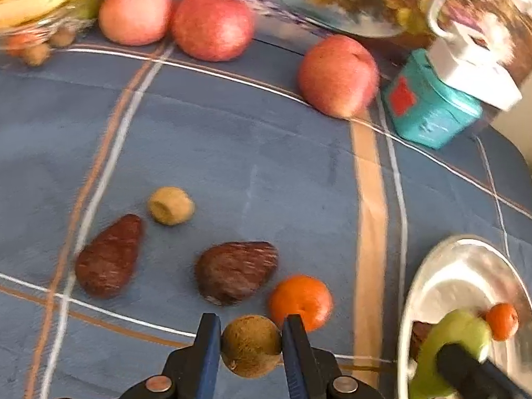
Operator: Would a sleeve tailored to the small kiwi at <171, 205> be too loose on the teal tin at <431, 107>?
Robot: No
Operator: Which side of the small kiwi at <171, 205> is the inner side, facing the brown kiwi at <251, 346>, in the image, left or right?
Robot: Right
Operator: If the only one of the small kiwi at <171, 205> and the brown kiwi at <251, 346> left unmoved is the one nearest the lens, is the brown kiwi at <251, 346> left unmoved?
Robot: Yes
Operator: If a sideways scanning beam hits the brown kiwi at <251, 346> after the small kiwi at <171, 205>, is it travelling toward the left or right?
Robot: Right
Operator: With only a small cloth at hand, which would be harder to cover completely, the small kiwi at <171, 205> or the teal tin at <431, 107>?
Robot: The teal tin
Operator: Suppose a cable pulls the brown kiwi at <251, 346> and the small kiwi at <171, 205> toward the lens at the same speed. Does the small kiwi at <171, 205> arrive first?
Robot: No
